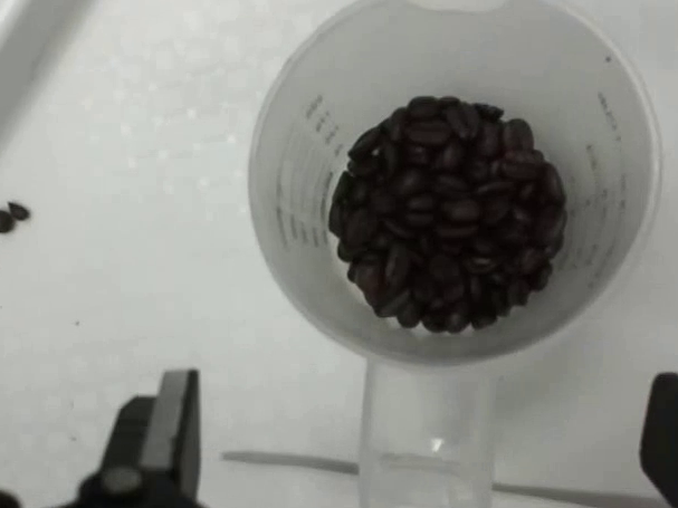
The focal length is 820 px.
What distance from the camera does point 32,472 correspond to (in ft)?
0.88

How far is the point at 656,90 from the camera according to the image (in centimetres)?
25.5

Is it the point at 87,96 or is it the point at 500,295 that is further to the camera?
the point at 87,96

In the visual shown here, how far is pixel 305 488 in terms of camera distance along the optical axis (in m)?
0.26

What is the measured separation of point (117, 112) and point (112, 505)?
0.19 m

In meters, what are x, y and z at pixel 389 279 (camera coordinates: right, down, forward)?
(0.013, 0.007, 0.216)

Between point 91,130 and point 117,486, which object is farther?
point 91,130

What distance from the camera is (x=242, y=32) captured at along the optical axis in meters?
0.27

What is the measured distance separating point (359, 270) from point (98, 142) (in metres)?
0.11

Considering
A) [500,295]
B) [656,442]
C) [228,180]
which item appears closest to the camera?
[656,442]

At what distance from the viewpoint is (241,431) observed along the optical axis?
0.859 feet

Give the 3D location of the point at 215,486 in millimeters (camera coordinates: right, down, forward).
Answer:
(-40, 76, 259)

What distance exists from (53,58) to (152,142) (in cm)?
4.5

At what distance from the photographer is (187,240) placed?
26.8 centimetres

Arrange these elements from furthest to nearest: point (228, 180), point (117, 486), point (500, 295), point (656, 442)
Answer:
1. point (228, 180)
2. point (500, 295)
3. point (656, 442)
4. point (117, 486)

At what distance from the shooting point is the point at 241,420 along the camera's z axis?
262mm

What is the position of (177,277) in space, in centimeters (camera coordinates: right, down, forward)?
(-5.4, 0.8, 26.8)

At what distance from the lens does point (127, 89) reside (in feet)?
0.90

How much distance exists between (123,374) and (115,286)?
0.098 ft

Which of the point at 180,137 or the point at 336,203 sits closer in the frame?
the point at 336,203

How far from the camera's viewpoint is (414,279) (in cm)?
21.7

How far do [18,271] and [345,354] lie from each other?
11.6 cm

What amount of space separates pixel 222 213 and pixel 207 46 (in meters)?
0.06
